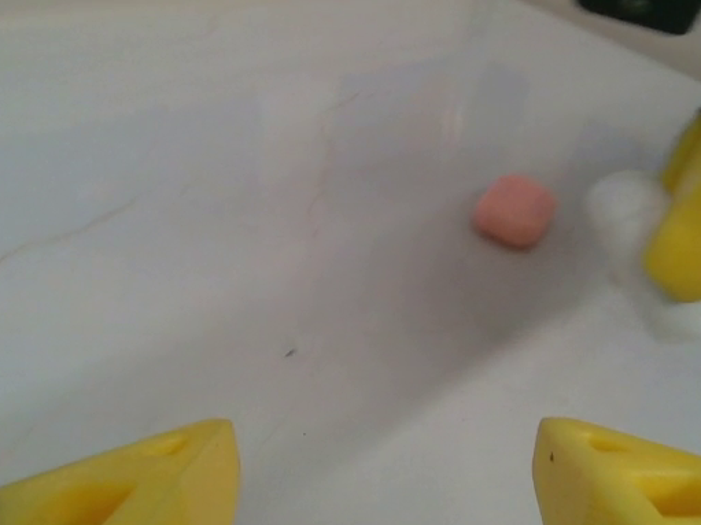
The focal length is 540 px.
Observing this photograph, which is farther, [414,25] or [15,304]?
[414,25]

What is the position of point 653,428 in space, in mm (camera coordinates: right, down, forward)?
(142, 78, 246)

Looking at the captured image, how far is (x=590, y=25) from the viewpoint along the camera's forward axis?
2.391 feet

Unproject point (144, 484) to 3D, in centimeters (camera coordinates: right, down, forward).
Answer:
(-2.6, 2.8, 7.1)

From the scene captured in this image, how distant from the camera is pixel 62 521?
7.1 cm

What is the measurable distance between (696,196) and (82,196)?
30.7cm

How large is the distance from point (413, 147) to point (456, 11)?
0.355 m

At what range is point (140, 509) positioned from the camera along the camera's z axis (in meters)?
0.066

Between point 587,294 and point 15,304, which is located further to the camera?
point 587,294

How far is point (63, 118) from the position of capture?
37.2 cm

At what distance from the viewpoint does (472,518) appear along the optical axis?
0.208 metres

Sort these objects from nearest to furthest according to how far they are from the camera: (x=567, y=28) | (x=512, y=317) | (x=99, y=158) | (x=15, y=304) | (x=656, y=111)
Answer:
(x=15, y=304)
(x=512, y=317)
(x=99, y=158)
(x=656, y=111)
(x=567, y=28)

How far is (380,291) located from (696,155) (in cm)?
16.9

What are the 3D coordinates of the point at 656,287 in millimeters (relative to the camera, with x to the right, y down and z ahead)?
(75, 6, 128)

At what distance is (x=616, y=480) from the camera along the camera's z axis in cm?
6.7

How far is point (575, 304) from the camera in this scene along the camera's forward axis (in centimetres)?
30.1

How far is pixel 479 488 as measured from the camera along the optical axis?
0.217 m

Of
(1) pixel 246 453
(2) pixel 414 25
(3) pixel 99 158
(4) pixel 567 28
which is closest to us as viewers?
(1) pixel 246 453

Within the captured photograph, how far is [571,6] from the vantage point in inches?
29.40

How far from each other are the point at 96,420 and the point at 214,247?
10.9 cm

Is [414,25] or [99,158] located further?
[414,25]

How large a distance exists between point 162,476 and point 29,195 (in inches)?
11.47

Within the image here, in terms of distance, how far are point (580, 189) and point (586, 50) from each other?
329 millimetres
